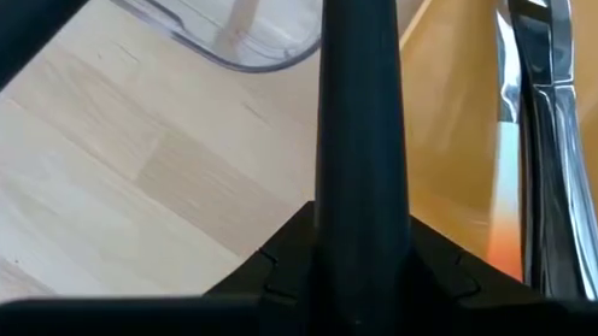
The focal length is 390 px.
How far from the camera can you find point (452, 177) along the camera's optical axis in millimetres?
238

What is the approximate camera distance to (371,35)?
9.3 centimetres

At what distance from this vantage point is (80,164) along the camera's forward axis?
25.3 cm

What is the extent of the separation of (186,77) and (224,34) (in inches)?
1.39

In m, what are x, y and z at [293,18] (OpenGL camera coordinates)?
(-0.003, 0.089, -0.229)

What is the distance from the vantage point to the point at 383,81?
0.088 meters

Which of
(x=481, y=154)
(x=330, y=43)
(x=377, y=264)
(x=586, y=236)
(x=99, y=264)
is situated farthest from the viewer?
(x=99, y=264)

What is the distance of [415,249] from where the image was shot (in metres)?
0.076

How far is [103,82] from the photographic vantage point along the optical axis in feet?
0.794

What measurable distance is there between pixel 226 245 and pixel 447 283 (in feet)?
0.691

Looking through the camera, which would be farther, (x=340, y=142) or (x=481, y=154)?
(x=481, y=154)

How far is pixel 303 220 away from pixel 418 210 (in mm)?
170

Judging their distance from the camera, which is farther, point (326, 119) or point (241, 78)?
point (241, 78)

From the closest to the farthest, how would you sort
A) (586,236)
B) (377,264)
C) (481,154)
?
(377,264) → (586,236) → (481,154)

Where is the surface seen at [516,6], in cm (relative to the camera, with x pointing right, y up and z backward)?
(10.8, 8.0, -18.5)

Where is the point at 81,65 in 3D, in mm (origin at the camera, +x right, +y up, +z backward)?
(-132, 63, -241)

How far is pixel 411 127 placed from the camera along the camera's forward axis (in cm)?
23.5

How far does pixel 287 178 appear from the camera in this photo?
24.8 centimetres

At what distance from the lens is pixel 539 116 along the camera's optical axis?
0.175 metres

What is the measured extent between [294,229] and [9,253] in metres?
0.267

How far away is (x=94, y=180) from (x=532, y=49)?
26.1cm

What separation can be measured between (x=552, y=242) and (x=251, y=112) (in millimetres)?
172

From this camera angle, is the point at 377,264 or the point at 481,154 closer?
the point at 377,264
